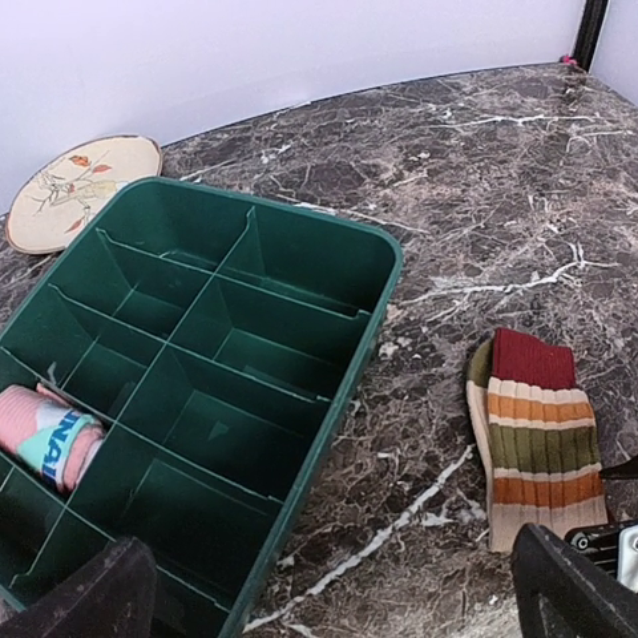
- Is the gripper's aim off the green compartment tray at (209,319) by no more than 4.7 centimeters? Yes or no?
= no
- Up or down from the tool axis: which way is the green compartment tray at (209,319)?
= down
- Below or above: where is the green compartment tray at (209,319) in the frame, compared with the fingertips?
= above
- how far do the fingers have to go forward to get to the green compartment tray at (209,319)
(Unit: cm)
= 22.6
